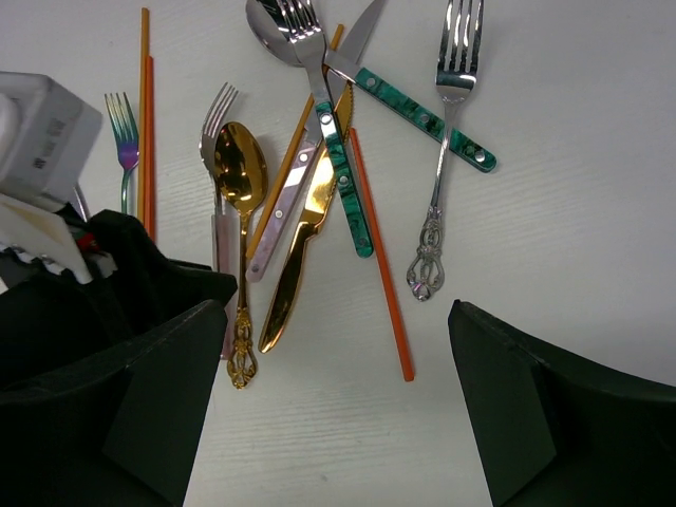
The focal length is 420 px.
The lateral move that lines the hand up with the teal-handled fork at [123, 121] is 181 mm to the left.
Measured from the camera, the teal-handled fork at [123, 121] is 351 mm away.
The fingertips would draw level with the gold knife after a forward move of 156 mm.
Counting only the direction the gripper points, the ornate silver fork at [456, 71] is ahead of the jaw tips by 190 mm.
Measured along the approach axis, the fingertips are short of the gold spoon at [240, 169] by 159 mm.
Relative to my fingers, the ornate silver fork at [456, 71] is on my right.
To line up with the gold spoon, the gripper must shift left.
